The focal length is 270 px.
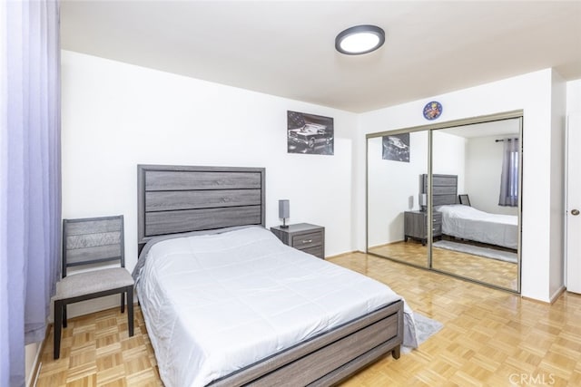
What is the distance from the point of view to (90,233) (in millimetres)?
2598

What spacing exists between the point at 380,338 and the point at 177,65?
10.2 ft

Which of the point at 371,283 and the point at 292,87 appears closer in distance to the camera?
the point at 371,283

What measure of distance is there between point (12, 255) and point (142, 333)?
1.86 m

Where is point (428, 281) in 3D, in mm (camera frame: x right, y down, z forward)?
(1824, 1160, 3600)

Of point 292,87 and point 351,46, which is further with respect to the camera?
point 292,87

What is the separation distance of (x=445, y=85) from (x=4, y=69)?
12.9ft

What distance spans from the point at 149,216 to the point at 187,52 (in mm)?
1693

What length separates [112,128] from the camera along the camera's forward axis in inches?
109

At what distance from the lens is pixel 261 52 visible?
2.55m

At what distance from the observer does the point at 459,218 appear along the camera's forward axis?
3.81 m

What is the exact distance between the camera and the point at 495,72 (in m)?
3.01

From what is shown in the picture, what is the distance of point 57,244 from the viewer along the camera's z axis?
1966 millimetres

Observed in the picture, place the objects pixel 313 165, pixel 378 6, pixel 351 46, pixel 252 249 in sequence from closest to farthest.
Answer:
pixel 378 6
pixel 351 46
pixel 252 249
pixel 313 165

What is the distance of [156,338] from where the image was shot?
189 cm

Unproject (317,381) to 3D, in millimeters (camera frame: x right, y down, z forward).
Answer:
(157, 1099, 1598)

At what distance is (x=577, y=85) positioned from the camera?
3.28 m

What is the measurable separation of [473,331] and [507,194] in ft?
5.84

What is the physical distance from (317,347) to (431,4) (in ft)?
7.66

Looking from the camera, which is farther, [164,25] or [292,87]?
[292,87]

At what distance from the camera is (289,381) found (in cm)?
147

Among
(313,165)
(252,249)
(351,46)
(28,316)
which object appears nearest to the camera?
(28,316)

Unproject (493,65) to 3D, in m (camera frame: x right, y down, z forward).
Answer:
(2.10, -1.32, 2.82)
